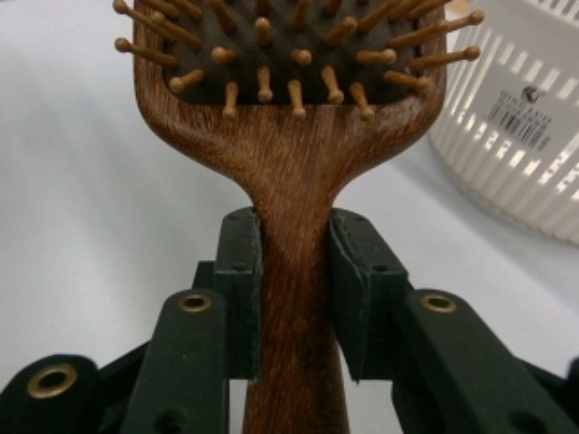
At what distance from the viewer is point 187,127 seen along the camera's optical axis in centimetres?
8.2

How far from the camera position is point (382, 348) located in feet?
0.23

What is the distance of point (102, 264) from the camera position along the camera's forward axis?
18.3 cm

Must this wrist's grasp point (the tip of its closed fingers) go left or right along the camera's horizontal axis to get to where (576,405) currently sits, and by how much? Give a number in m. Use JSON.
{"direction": "right", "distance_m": 0.038}

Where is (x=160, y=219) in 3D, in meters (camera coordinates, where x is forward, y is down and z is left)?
(0.205, 0.001, 0.069)

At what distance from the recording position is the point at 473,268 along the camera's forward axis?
0.21m

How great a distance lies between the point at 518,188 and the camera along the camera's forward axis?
0.710 ft

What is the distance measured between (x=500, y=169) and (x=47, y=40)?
0.34 meters

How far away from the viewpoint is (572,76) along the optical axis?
17.2cm

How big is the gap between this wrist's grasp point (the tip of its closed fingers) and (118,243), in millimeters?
117

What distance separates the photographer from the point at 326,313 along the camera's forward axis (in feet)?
0.28

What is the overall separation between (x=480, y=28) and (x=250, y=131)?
0.18 meters

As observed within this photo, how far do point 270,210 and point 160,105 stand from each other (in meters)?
0.03

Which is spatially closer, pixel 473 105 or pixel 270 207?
pixel 270 207

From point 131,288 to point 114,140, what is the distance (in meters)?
0.11

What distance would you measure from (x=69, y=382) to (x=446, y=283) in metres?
0.18

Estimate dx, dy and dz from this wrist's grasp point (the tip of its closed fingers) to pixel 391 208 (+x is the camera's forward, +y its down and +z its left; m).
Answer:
(0.117, -0.011, -0.058)

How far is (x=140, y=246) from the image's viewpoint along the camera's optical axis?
7.57 inches

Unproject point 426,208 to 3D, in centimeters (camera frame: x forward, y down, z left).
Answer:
(23.3, -0.5, -7.8)

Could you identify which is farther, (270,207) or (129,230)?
(129,230)

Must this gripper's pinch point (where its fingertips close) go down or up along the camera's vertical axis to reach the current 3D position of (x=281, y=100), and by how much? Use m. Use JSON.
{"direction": "up", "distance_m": 0.030}

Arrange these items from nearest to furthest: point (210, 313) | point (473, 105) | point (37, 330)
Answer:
1. point (210, 313)
2. point (37, 330)
3. point (473, 105)

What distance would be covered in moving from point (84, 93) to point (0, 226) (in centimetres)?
12.2

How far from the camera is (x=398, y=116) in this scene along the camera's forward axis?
0.274ft

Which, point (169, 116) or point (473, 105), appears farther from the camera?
point (473, 105)

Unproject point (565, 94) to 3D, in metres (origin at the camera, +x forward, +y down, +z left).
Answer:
(0.177, -0.052, -0.118)

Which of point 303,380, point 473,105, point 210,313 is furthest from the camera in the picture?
point 473,105
